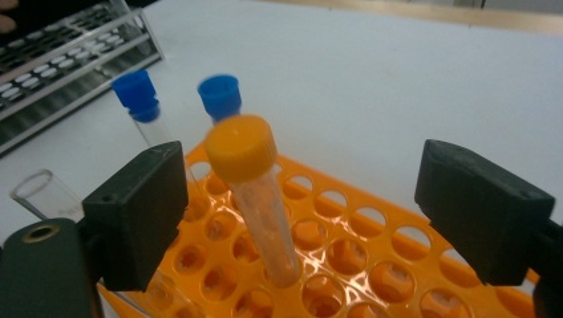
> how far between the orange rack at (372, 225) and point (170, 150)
approx 11.0 centimeters
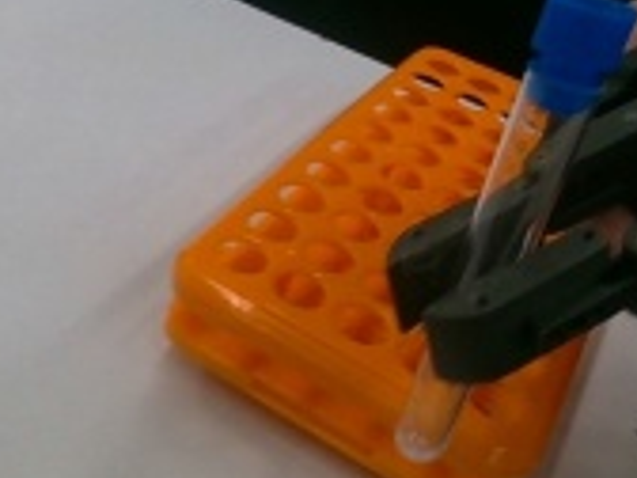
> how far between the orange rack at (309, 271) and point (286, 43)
approx 27.2 centimeters
